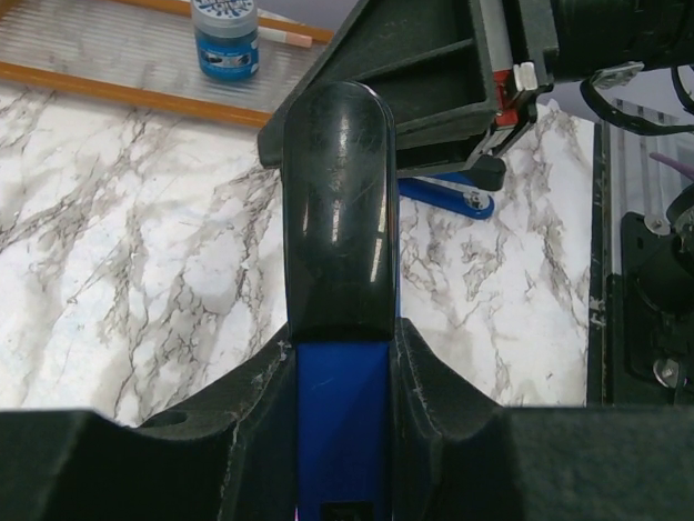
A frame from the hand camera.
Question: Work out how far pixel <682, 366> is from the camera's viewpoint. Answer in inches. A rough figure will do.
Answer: 16

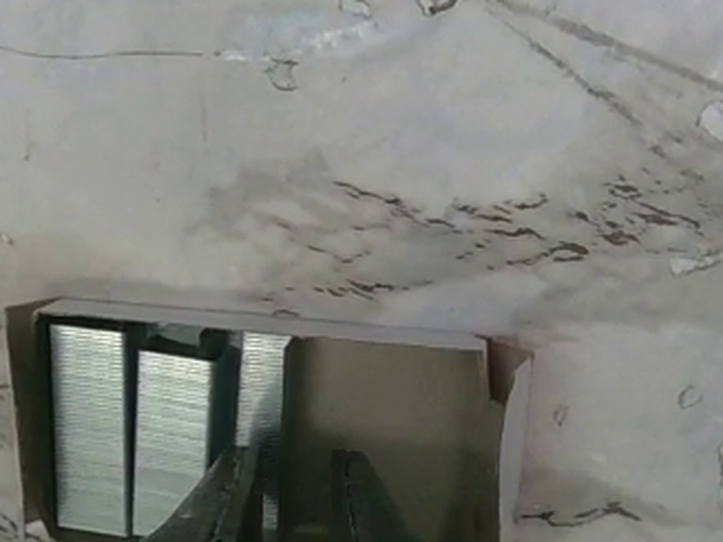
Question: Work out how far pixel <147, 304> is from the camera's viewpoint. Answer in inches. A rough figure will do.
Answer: 6

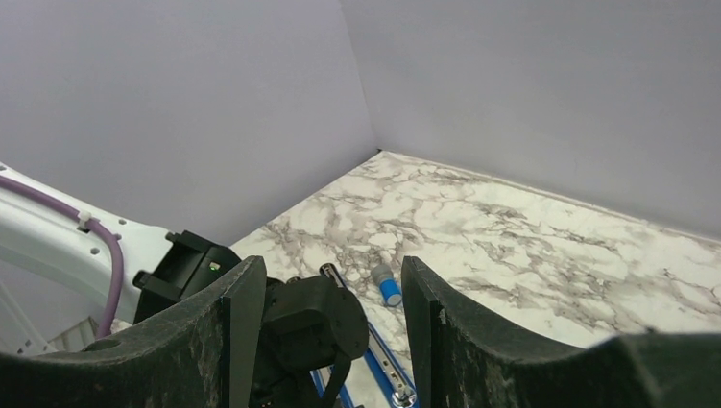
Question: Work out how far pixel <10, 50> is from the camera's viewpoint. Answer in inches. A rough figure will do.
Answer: 23

